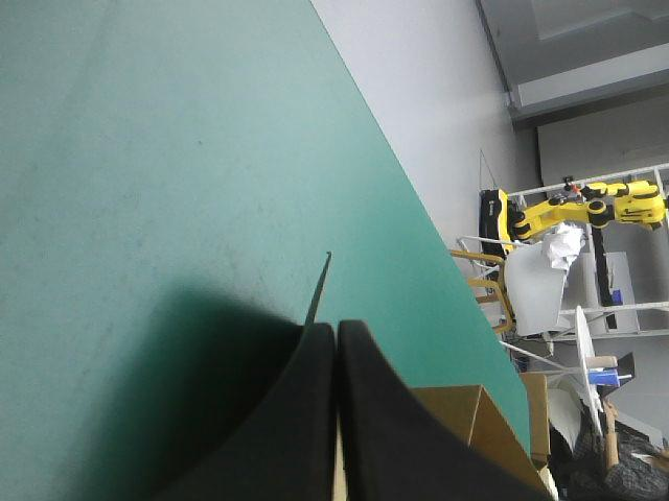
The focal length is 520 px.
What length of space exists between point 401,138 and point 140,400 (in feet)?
9.961

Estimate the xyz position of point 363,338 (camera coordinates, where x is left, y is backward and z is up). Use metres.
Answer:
(-0.007, -0.106, -0.024)

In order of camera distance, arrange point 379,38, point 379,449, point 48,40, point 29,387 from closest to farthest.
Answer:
1. point 379,449
2. point 29,387
3. point 48,40
4. point 379,38

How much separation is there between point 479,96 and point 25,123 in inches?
214.37

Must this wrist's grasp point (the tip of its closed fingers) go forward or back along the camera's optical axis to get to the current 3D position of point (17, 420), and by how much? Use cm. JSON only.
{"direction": "forward", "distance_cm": 8.5}

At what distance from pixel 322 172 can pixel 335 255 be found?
0.075 m

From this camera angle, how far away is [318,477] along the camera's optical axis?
63 millimetres

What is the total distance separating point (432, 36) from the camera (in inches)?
163.69

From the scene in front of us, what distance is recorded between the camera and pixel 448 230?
4.026 metres

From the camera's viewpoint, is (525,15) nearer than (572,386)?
No

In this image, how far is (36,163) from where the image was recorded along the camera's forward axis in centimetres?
23.1

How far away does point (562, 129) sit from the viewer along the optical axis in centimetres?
647.6

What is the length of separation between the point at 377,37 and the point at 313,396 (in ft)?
10.649

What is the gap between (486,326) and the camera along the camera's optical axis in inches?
34.05

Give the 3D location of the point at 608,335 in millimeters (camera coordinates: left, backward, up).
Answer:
(-2719, -5107, -1086)

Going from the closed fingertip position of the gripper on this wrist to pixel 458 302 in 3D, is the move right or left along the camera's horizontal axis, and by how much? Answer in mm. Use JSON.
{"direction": "right", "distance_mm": 184}

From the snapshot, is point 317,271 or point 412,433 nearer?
point 412,433

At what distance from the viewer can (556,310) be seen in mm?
3048

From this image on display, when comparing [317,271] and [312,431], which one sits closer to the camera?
[312,431]

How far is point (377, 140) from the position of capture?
0.593 metres

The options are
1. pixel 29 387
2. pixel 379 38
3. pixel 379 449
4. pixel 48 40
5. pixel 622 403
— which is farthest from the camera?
pixel 622 403

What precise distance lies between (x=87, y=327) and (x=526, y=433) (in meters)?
0.965

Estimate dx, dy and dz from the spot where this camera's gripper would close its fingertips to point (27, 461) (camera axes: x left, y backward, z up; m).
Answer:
(0.121, -0.085, -0.062)

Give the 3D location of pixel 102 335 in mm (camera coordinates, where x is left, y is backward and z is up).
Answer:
(107, -244, -52)

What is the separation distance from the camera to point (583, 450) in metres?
3.117

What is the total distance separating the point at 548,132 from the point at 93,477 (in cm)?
705.7

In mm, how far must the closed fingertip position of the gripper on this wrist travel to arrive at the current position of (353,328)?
14
